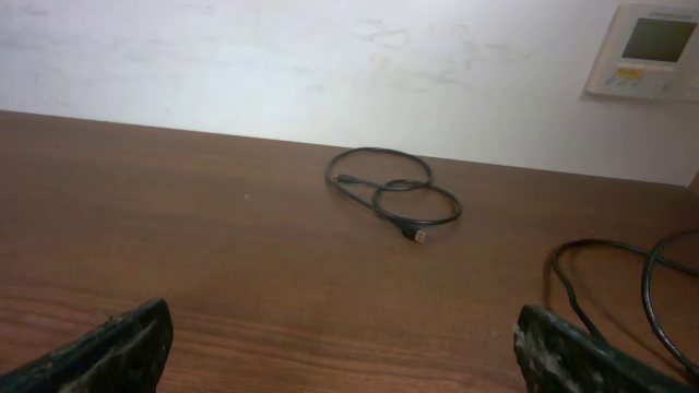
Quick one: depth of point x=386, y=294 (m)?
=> About 0.335 m.
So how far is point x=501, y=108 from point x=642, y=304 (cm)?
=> About 33.7 cm.
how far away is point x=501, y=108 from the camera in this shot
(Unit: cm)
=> About 57.5 cm.
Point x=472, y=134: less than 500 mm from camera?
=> No.
